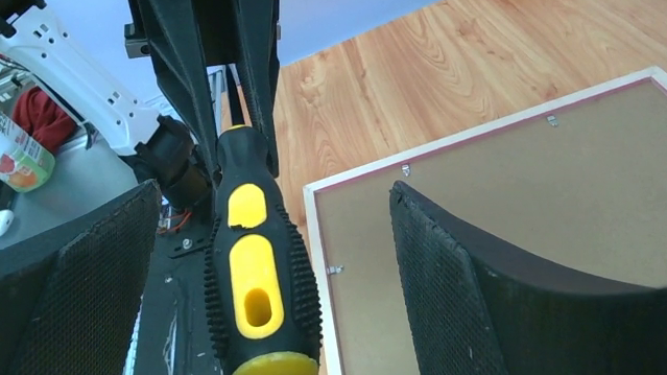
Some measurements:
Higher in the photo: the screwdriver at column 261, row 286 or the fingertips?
The fingertips are higher in the photo.
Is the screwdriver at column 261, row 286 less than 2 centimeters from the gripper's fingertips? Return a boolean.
false
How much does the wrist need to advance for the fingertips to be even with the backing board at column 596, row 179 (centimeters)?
The backing board at column 596, row 179: 17.5 centimeters.
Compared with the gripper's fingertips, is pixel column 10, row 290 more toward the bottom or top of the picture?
Pixel column 10, row 290 is closer to the bottom edge than the gripper's fingertips.
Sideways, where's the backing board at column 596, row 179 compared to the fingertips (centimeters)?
Probably 31.5 centimeters right.
